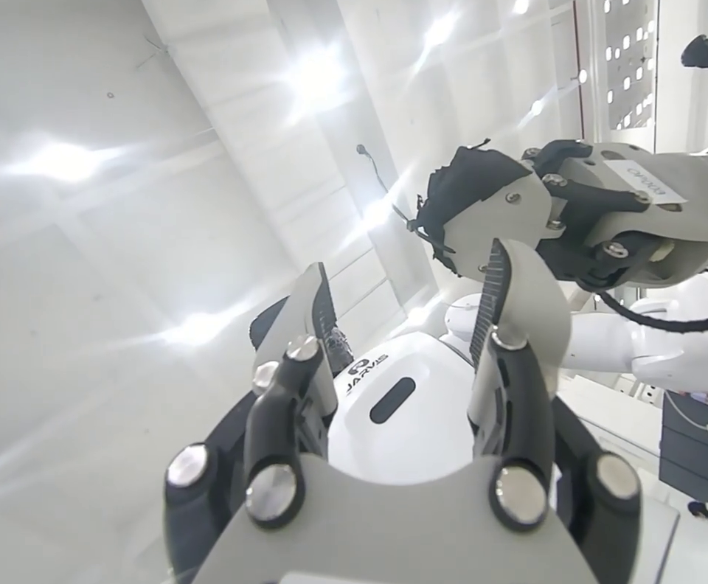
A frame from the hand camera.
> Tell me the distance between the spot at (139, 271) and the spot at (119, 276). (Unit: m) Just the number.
0.12
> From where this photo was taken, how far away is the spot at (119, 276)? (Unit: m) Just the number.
2.62
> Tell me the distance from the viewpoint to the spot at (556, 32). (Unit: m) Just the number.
4.24
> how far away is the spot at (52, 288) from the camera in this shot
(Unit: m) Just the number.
2.50
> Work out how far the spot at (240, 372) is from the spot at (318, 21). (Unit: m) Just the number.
3.31
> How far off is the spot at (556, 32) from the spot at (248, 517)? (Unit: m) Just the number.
6.58
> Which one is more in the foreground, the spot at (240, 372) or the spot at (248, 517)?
spot at (248, 517)
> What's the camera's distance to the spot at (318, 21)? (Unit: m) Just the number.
2.79
